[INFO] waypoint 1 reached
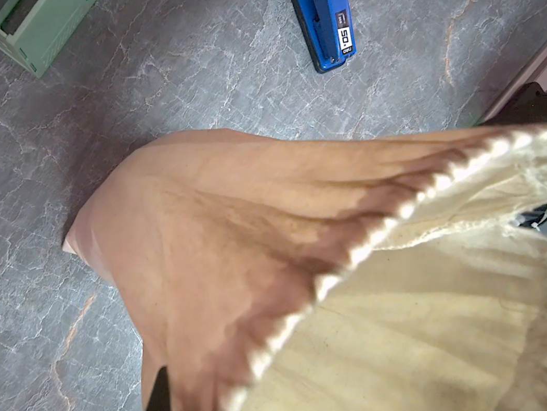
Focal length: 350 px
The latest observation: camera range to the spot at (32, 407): 30.8 cm
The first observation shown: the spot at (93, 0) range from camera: 30.2 cm
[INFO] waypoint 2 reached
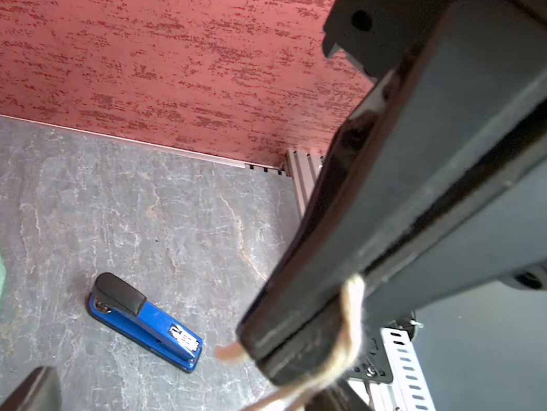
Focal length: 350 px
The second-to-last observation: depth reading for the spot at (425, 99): 48.4 cm
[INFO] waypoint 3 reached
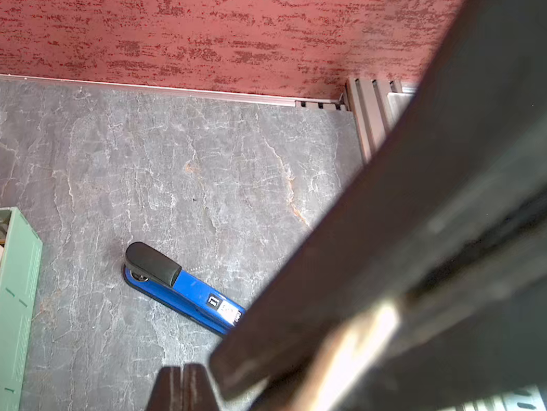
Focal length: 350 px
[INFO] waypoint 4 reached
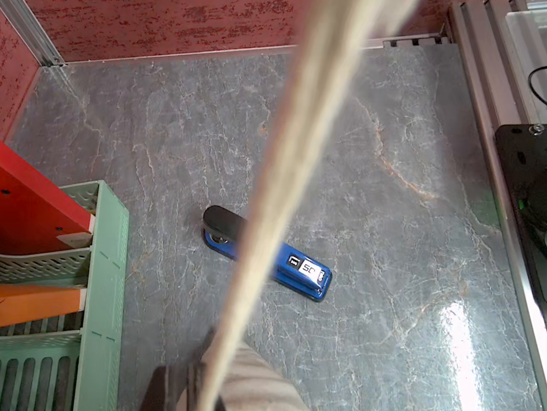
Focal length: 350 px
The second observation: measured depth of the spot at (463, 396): 55.9 cm
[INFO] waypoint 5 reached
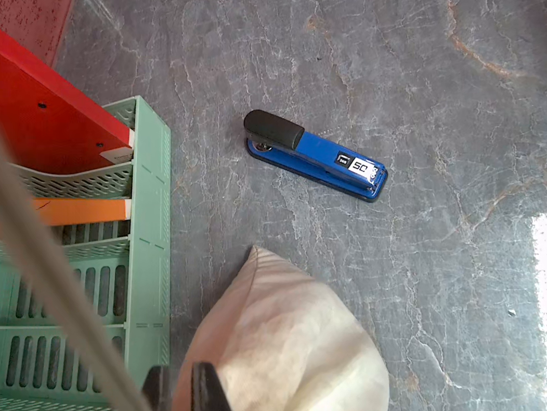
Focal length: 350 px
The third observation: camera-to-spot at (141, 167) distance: 49.1 cm
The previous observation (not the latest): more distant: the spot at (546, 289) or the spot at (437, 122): the spot at (437, 122)
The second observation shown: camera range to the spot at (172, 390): 40.7 cm
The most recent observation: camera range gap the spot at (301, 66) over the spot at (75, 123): 16.1 cm
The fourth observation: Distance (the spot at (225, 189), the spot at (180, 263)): 11.2 cm
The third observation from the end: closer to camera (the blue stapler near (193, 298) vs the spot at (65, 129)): the blue stapler near (193, 298)
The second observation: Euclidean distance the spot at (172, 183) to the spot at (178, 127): 14.8 cm
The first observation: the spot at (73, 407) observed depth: 32.4 cm
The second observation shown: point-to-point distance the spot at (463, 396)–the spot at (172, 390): 38.8 cm
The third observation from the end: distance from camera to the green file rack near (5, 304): 29.8 cm
